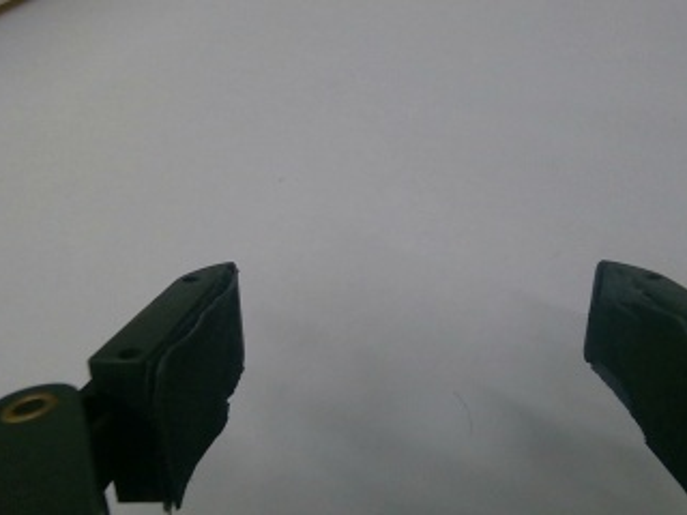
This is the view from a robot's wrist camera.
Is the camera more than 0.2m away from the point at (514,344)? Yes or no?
no
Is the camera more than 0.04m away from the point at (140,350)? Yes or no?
yes
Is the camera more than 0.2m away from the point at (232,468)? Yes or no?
no
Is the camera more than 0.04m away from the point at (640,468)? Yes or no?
yes
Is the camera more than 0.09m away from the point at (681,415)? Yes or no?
no
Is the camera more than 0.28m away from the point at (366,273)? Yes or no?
no
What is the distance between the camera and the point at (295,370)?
0.13m
